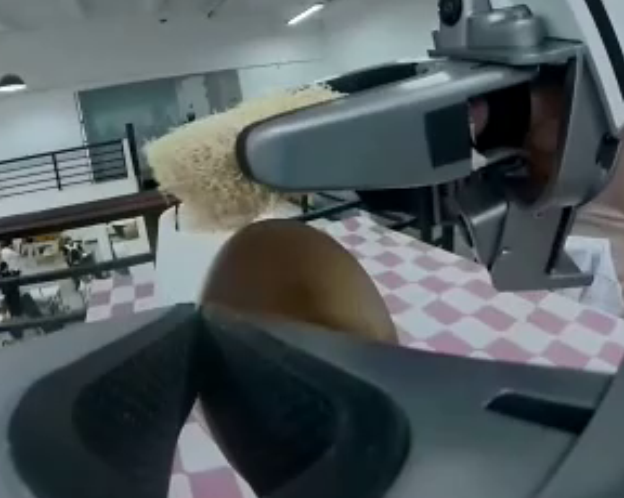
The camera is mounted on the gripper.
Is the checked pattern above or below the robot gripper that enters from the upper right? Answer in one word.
Below
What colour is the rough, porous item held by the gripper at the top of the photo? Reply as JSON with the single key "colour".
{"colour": "beige"}
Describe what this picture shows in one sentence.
Two grey robot grippers are working over a table with a checked cloth, one holding a rough, sponge-like item and the other gripping a smooth brown rounded object, with a large indoor space and railings behind them.
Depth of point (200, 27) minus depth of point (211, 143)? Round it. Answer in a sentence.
Point (200, 27) sits 5.2 m further back.
